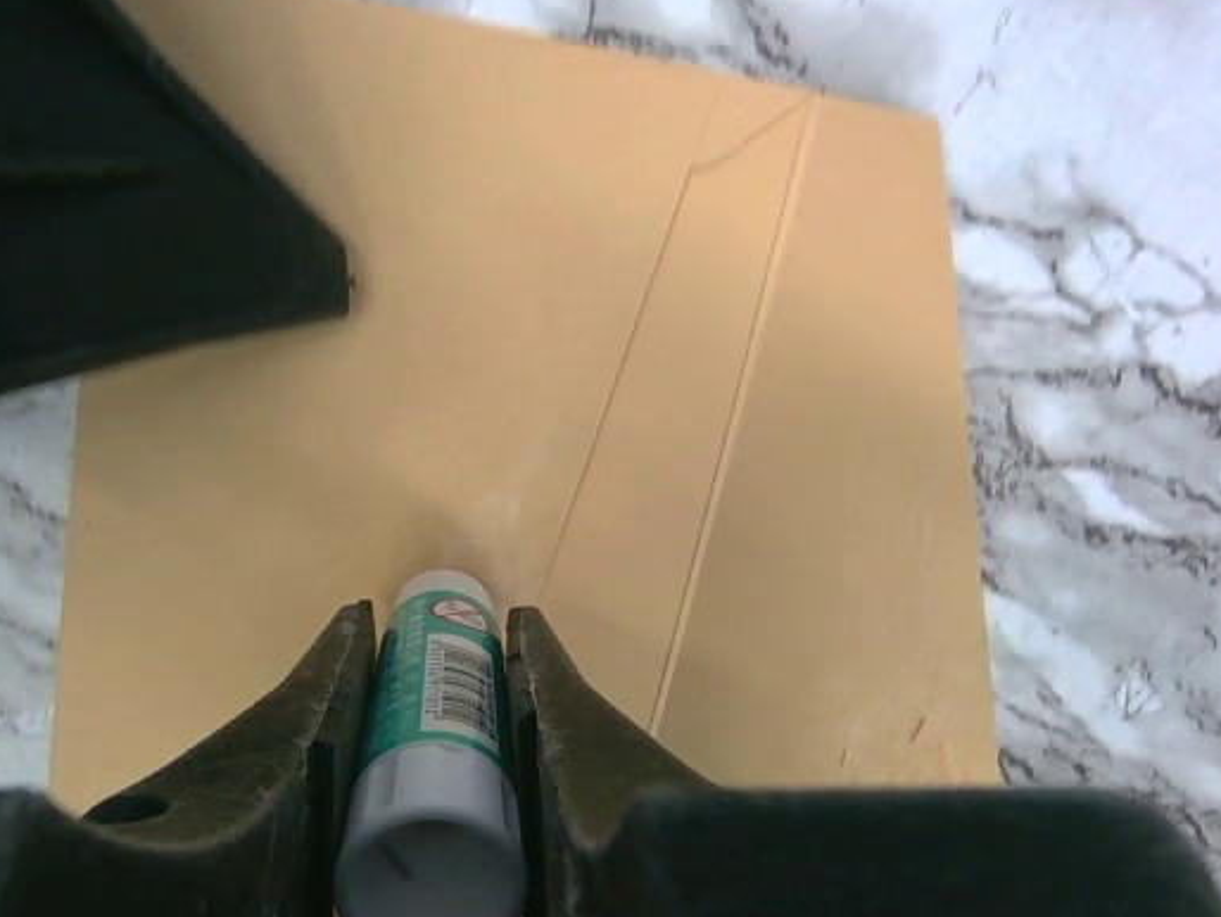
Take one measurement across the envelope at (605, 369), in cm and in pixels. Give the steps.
Real span ≈ 14.7 cm
Opposite edges: (85, 384), (961, 360)
Span in the image = √((961 − 85)² + (384 − 360)²) = 876 px
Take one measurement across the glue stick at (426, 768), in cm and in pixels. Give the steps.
Real span ≈ 1.7 cm
Opposite edges: (362, 768), (511, 768)
Span in the image = 511 − 362 = 149 px
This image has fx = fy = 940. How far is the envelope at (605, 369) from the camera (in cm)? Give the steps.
Distance from the camera = focal length × real span / span in the image = 940 × 14.7 / 876 = 15.8 cm
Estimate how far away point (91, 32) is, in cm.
11.0
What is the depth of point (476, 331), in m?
0.153
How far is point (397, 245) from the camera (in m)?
0.150
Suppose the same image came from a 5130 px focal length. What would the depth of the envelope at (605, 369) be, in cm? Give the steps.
Distance from the camera = focal length × real span / span in the image = 5130 × 14.7 / 876 = 86.1 cm
